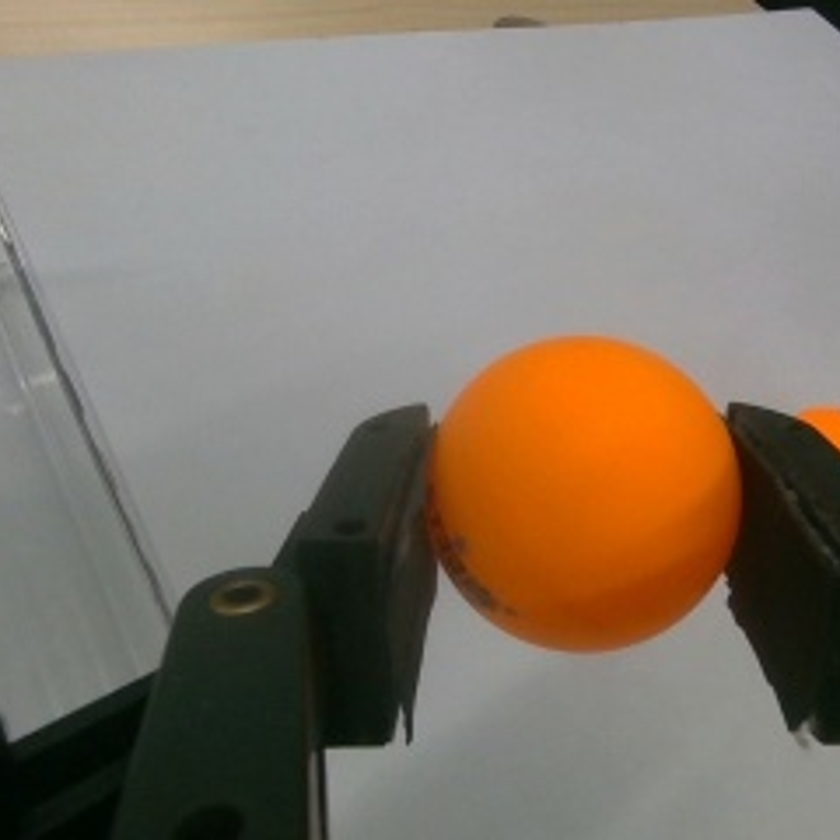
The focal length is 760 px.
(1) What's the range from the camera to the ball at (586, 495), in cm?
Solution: That's 7.1 centimetres.
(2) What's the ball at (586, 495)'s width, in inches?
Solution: It's about 1.3 inches across.
